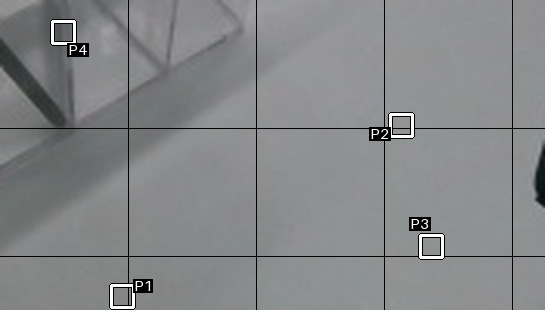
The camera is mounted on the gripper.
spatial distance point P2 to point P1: 4.8in
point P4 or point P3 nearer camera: point P4
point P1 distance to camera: 7.9in
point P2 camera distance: 10.2in
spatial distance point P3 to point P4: 5.4in
